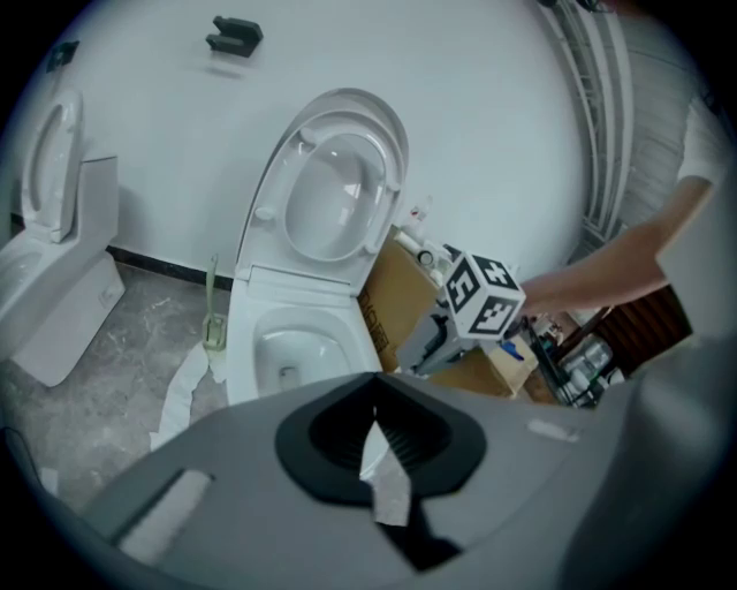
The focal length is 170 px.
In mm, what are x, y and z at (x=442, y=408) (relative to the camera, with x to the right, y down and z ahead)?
(32, 52, 64)

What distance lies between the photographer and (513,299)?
0.512 ft

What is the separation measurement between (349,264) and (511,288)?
435 mm

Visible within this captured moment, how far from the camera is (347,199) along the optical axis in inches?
18.19

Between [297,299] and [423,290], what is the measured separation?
33.5 cm

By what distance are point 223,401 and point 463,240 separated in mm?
1486

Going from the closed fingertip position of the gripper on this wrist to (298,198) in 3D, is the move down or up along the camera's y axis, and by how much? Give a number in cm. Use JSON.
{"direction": "up", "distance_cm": 28.5}

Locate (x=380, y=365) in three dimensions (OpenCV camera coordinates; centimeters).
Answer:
(2.9, 20.3, 43.9)

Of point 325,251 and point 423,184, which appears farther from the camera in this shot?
point 423,184

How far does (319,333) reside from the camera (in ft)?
1.791

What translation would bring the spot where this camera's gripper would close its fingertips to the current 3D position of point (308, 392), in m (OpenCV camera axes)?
(-0.039, -0.001, -0.032)

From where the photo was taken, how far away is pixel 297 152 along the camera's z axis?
0.293m

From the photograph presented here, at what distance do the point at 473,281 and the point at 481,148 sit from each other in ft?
3.387

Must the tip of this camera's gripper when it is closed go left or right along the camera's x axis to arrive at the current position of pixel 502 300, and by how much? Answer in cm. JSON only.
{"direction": "right", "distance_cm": 13.1}

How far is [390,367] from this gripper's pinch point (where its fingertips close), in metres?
0.383

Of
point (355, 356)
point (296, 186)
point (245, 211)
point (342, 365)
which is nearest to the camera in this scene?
point (296, 186)

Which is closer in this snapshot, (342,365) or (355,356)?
(355,356)

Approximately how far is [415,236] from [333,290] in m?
0.354

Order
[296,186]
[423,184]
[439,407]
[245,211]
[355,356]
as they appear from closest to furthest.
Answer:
[439,407] → [296,186] → [355,356] → [245,211] → [423,184]

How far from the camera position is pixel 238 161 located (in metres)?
0.467

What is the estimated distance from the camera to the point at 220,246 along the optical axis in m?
0.637

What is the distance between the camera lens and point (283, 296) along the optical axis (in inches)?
16.90

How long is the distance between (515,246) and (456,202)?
99.6cm

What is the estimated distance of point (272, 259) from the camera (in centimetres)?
41.2

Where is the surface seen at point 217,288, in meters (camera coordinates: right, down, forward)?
(-0.818, -0.006, 0.755)

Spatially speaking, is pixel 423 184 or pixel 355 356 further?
pixel 423 184

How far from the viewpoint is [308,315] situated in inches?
19.09
